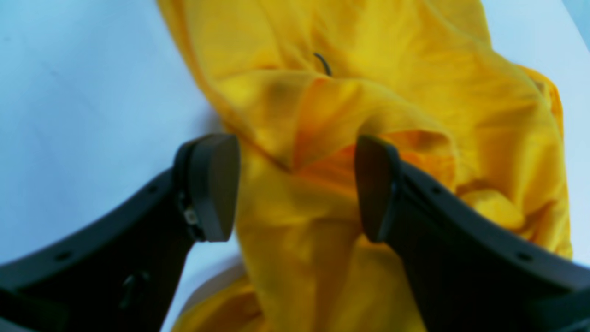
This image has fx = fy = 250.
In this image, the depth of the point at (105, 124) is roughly 15.8 centimetres.
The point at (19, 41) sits 14.8 centimetres from the camera.
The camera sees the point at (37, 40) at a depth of 15.0 centimetres.
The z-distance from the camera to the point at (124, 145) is 16.0 centimetres.
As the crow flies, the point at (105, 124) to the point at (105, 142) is 1.1 centimetres.
